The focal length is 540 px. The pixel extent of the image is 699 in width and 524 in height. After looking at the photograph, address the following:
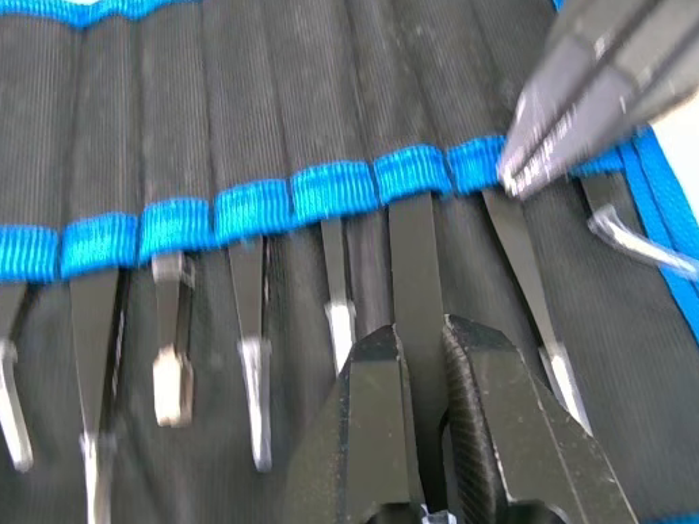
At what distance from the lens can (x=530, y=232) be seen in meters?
0.116

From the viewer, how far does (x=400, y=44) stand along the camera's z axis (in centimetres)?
13.9

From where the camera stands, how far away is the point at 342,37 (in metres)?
0.138

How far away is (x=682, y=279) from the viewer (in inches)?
4.21

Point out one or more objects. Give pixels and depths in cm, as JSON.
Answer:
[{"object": "tweezers", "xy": [415, 253], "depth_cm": 10.9}]

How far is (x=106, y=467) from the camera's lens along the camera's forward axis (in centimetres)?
10.8

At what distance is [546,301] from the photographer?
4.35 inches

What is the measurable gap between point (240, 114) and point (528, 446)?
0.106 metres

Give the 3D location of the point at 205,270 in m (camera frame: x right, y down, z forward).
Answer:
(-0.032, 0.002, 0.122)

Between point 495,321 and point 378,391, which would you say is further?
point 495,321

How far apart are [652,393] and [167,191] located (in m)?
0.113

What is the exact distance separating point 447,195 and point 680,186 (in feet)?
0.189

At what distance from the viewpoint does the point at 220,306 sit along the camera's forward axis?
0.386ft

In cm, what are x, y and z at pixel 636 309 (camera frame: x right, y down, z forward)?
(5.9, 1.0, 10.6)

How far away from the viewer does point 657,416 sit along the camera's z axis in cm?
9.8

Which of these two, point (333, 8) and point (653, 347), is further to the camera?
point (333, 8)

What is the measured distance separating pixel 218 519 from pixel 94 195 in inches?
3.17

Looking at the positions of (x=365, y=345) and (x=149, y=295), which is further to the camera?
(x=149, y=295)
